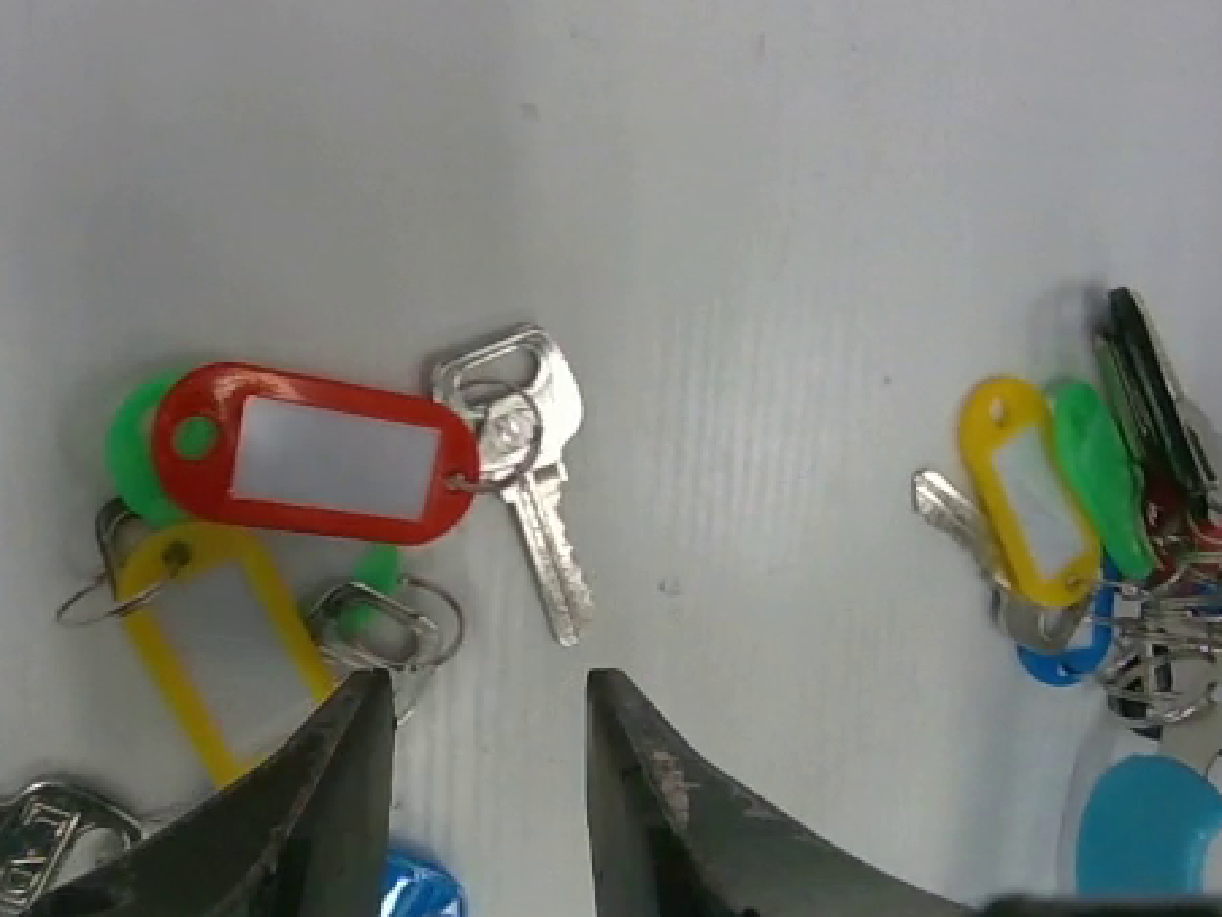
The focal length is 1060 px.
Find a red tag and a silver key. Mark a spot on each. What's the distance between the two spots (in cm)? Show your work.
Red tag: pixel (258, 447), depth: about 14.5 cm
Silver key: pixel (6, 848), depth: about 14.8 cm
Difference across the image: about 6.7 cm
Depth difference = 14.8 - 14.5 = 0.3 cm
Straight-line distance = sqrt(difference across the image^2 + depth difference^2) = sqrt(6.7^2 + 0.3^2) = 6.7 cm
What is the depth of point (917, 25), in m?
0.184
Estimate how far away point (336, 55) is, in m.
0.148
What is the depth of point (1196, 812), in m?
0.222
